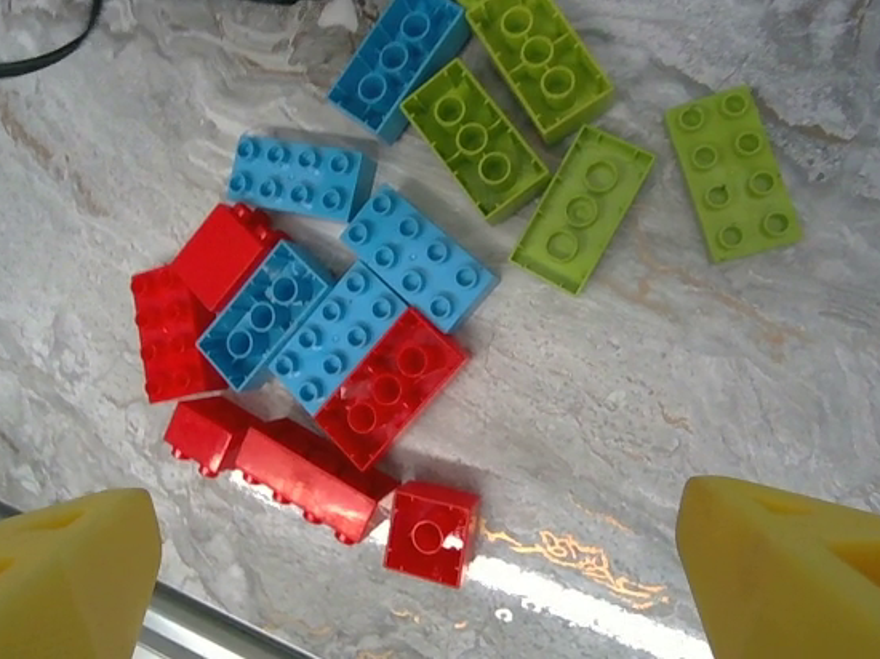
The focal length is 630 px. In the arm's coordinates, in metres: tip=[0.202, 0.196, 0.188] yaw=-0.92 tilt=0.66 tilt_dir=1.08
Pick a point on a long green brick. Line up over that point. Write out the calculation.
Long green brick: pixel (748, 215)
Where the gripper would land: (547, 417)
Gap right in the picture ≈ 0.080 m
Gap up in the picture ≈ 0.076 m
Picture right, in the arm's axes = (cos(yaw), sin(yaw)) = (cos(-0.92), sin(-0.92)) = (0.606, -0.796)
Picture up, in the arm's axes = (-sin(yaw), cos(yaw)) = (0.796, 0.606)
Move = gap right × picture right + gap up × picture up = 0.080 × (0.606, -0.796) + 0.076 × (0.796, 0.606) = (0.109, -0.018) m
New position = tip + move = (0.202, 0.196) + (0.109, -0.018) = (0.311, 0.178) m
Length of the move = √(0.109² + (-0.018)²) = 0.110 m
Lined up before moving (within 0.02 m)? 0.110 ≥ 0.02, so no
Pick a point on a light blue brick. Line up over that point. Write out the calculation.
Light blue brick: pixel (420, 34)
Where the gripper would land: (547, 417)
Gap right in the picture ≈ -0.043 m
Gap up in the picture ≈ 0.166 m
Picture right, in the arm's axes = (cos(yaw), sin(yaw)) = (cos(-0.92), sin(-0.92)) = (0.606, -0.796)
Picture up, in the arm's axes = (-sin(yaw), cos(yaw)) = (0.796, 0.606)
Move = gap right × picture right + gap up × picture up = -0.043 × (0.606, -0.796) + 0.166 × (0.796, 0.606) = (0.106, 0.135) m
New position = tip + move = (0.202, 0.196) + (0.106, 0.135) = (0.308, 0.331) m
Length of the move = √(0.106² + 0.135²) = 0.172 m
Lined up before moving (within 0.02 m)? 0.172 ≥ 0.02, so no
